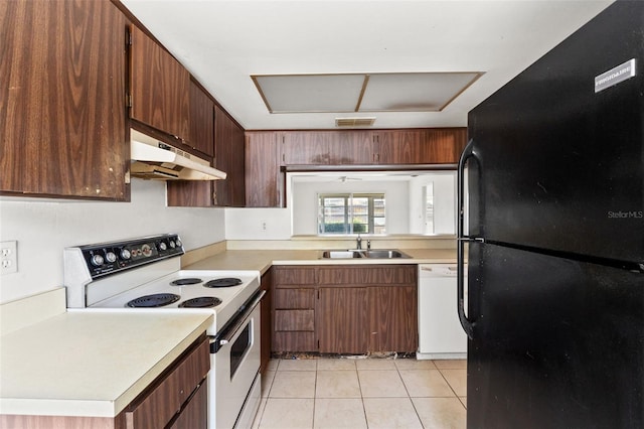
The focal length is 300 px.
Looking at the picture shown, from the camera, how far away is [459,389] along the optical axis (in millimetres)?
2201

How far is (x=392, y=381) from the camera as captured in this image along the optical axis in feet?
7.52

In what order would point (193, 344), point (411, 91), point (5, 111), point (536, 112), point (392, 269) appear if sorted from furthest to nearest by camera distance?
point (392, 269), point (411, 91), point (193, 344), point (536, 112), point (5, 111)

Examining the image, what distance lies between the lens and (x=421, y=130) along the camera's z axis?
9.17 feet

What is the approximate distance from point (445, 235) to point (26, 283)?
10.3 feet

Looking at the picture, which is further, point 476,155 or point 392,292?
point 392,292

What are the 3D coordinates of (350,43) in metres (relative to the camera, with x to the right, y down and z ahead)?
(0.13, -0.80, 1.40)

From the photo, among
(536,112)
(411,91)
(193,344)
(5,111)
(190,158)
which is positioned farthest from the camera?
(411,91)

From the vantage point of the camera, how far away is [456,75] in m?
1.72

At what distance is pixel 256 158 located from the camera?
9.37ft

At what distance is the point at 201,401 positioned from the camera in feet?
3.65

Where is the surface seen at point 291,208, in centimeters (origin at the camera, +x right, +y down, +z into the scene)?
(-33, -6, 317)

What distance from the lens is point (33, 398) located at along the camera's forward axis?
0.67 m

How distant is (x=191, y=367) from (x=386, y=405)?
1532mm

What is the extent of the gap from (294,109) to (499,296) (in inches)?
71.9

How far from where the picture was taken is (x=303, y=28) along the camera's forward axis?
1274 millimetres

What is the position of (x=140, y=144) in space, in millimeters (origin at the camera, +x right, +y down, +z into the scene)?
(-712, -274, 1169)

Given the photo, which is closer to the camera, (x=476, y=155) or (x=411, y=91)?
(x=476, y=155)

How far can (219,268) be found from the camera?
2.14 meters

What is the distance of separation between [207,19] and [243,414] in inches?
73.7

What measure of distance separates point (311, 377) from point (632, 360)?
2107 mm

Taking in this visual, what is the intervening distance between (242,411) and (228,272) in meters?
0.82

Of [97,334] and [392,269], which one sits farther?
[392,269]
